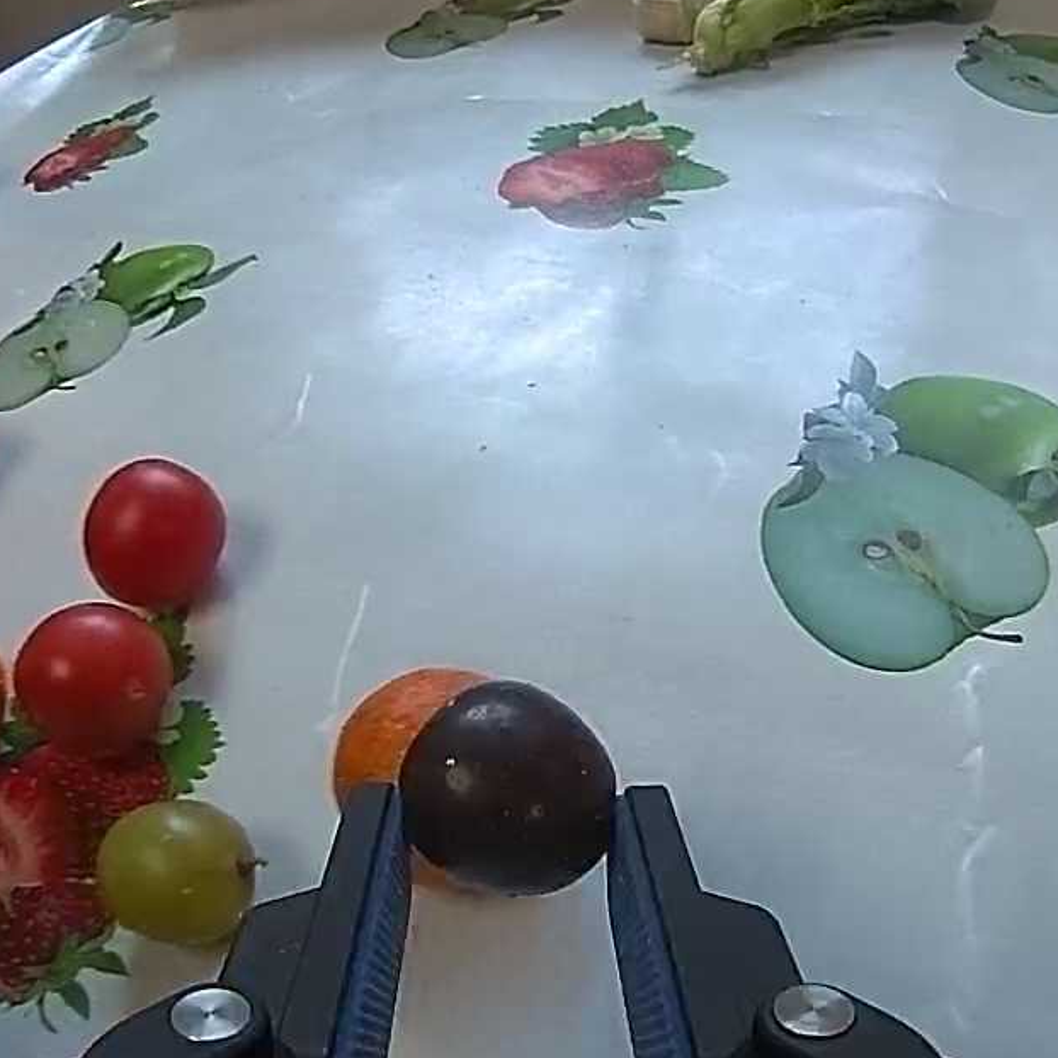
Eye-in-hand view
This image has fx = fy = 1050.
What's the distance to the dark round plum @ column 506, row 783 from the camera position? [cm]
11.2 cm.
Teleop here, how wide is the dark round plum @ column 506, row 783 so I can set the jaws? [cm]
2.4 cm.
